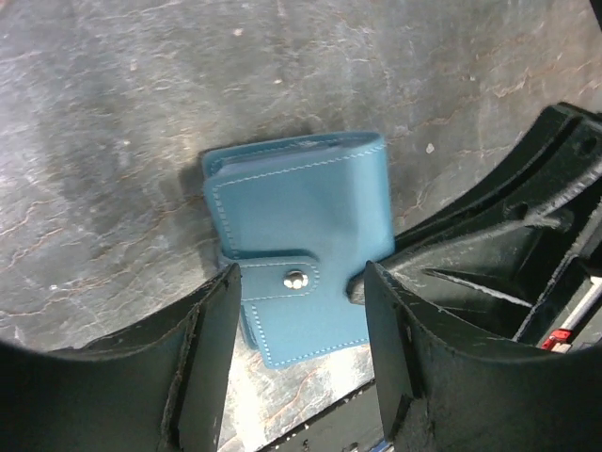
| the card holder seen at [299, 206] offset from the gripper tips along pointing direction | 2.1 cm |
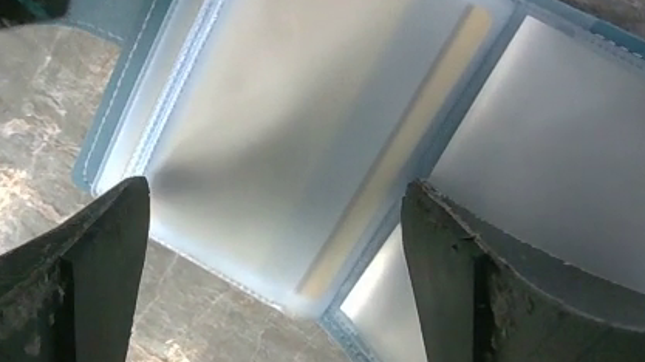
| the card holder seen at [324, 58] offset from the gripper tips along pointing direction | 2.1 cm |
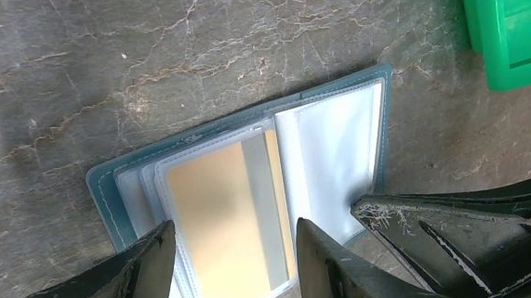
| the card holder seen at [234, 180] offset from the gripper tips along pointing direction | 2.7 cm |
